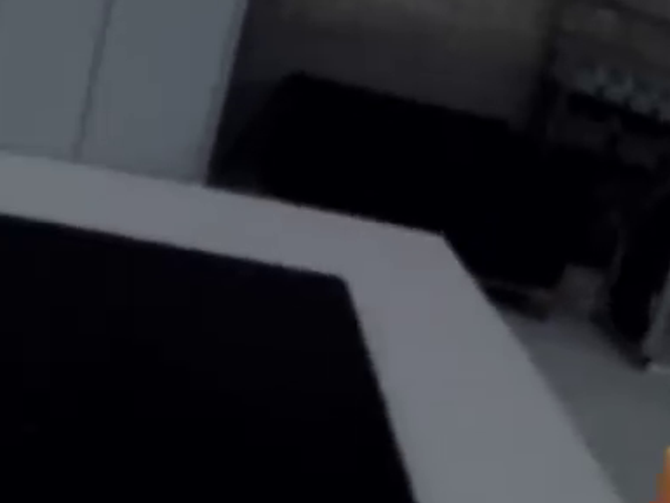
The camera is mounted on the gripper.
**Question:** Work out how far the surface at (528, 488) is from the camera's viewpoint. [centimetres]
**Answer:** The surface at (528, 488) has a depth from the camera of 66.8 cm.

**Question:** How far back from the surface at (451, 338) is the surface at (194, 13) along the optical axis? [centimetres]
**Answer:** Relative to the surface at (451, 338), the surface at (194, 13) is further back by 250.7 cm.

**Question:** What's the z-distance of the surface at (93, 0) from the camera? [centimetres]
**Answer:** The depth at the surface at (93, 0) is 336.7 cm.

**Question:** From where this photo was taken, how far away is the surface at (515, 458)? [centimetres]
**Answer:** The distance from the camera to the surface at (515, 458) is 70.8 cm.

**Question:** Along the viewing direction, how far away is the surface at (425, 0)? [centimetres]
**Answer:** Seen from the camera, the surface at (425, 0) lies at a depth of 404.9 cm.

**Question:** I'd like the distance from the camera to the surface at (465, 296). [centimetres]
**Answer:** From the lens, the surface at (465, 296) is about 105.3 cm away.

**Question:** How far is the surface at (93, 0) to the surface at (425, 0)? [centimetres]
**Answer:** The surface at (93, 0) and the surface at (425, 0) sit about 146.2 cm from each other.

